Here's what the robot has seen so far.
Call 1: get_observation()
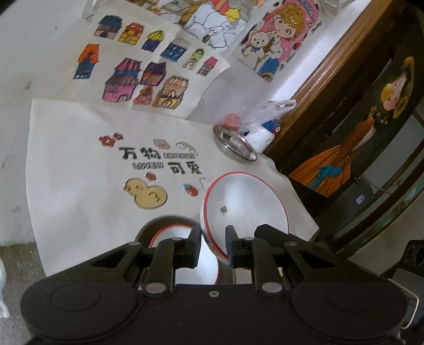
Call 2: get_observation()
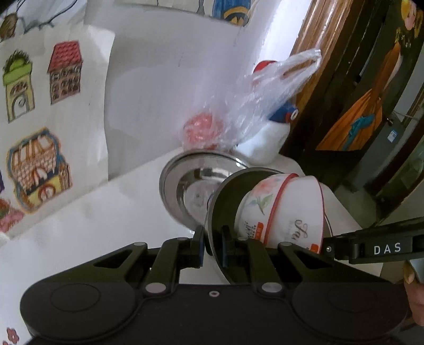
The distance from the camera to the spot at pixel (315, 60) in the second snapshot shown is 8.5 inches.
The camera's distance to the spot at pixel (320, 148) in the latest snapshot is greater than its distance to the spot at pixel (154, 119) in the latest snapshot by 17.8 inches.
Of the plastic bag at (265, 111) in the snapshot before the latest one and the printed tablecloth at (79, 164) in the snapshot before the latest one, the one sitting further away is the plastic bag.
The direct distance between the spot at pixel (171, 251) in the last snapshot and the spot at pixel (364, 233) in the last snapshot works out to 4.9 inches.
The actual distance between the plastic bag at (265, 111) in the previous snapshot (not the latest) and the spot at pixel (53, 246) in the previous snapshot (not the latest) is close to 25.7 inches.
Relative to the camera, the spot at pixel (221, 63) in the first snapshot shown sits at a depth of 19.0 inches.
